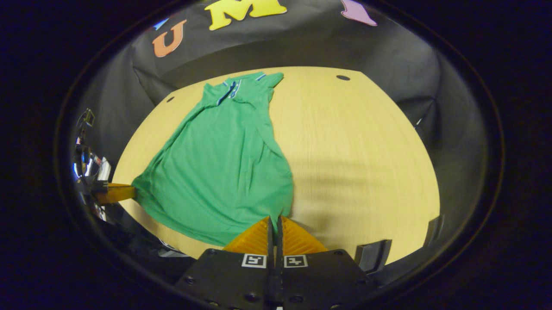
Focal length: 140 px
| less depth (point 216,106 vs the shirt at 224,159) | The shirt at 224,159. |
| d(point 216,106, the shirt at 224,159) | 21.5cm. |
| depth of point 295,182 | 20.6cm. |
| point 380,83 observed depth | 40.7cm. |
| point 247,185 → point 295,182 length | 7.5cm. |
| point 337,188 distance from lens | 19.1cm. |
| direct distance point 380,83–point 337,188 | 63.1cm. |
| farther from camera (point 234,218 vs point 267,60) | Point 267,60. |
